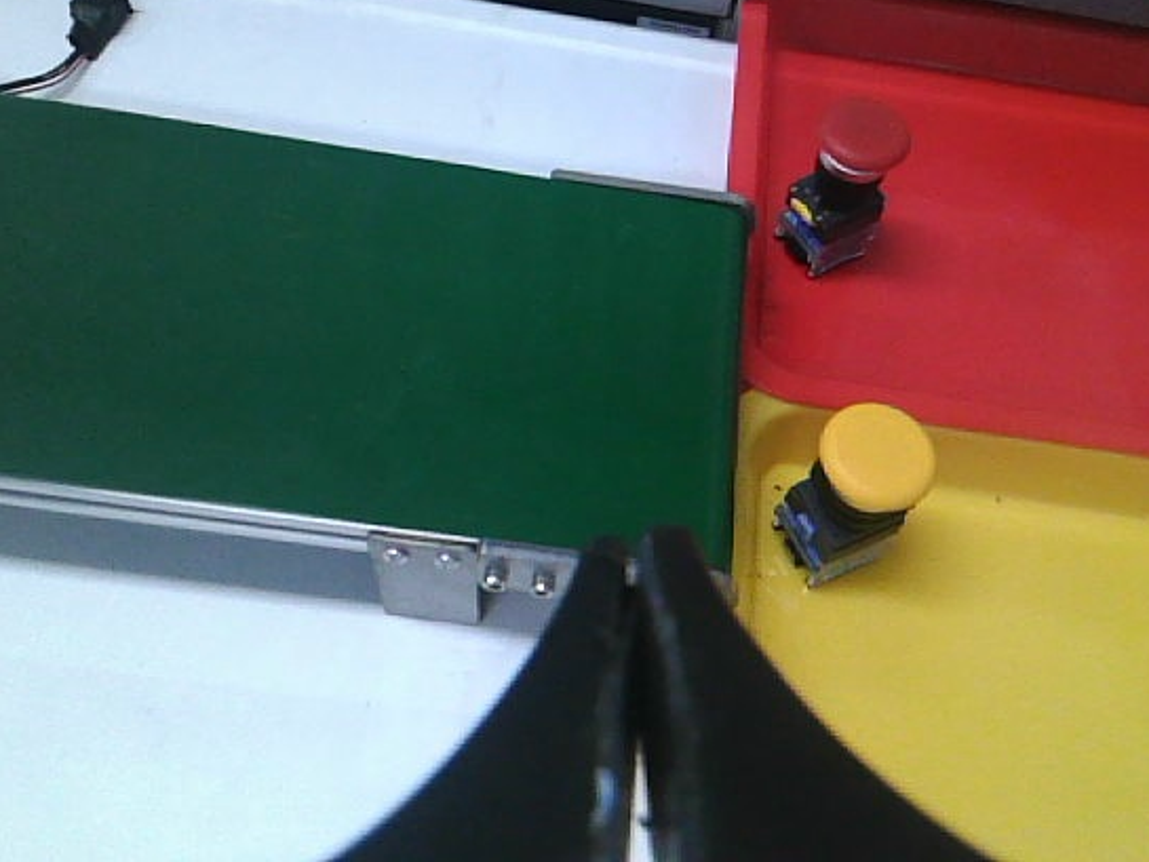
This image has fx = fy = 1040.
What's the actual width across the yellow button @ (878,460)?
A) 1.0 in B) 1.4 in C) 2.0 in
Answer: B
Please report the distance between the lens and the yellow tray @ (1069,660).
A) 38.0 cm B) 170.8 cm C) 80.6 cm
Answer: A
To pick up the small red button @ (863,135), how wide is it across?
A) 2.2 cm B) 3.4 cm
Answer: B
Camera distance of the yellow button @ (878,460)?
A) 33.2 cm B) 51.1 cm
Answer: A
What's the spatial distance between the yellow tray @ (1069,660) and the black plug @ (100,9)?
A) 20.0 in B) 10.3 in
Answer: A
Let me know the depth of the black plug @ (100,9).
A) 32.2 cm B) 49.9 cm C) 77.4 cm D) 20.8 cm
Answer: B
